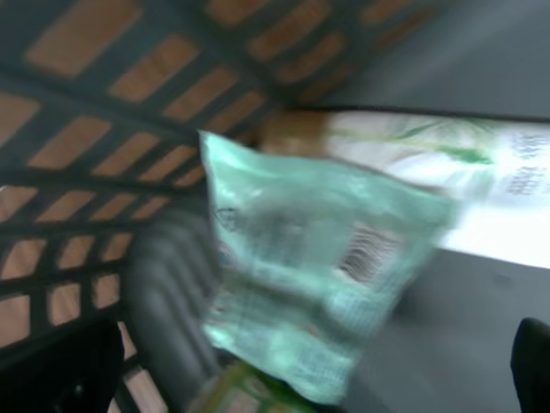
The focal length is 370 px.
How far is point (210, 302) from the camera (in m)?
0.204
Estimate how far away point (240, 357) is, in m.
0.188
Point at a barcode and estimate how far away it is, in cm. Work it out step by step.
Position in the image: (374, 244)
Edges: (358, 282), (378, 230)
Apparent size = sqrt((378 - 358)**2 + (282 - 230)**2) = 56 px
Actual size ~ 2.2 cm
Distance from the camera = focal length * actual size / apparent size = 370 * 2.2 / 56 = 14.5 cm
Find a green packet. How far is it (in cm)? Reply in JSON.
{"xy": [328, 230], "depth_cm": 14.2}
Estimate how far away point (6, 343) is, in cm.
15.4
